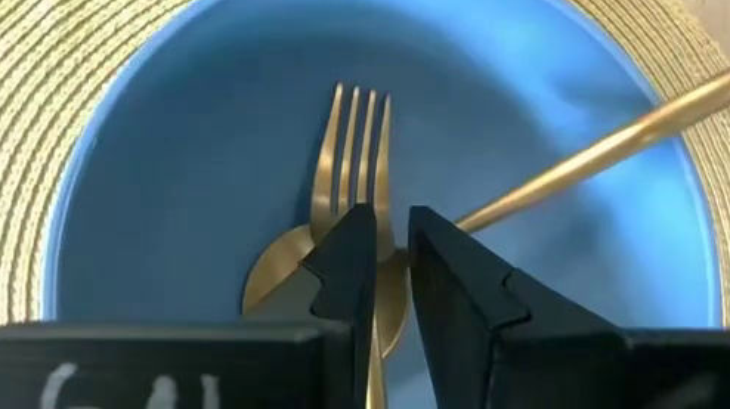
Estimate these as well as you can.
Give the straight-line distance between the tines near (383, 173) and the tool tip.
2.0 inches.

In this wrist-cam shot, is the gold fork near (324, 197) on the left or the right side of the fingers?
Left.

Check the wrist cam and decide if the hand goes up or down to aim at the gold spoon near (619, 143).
Up.

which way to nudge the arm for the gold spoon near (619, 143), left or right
Right.

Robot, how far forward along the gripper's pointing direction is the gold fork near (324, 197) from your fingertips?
1.7 inches.

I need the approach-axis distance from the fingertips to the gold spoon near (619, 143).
0.2 inches.

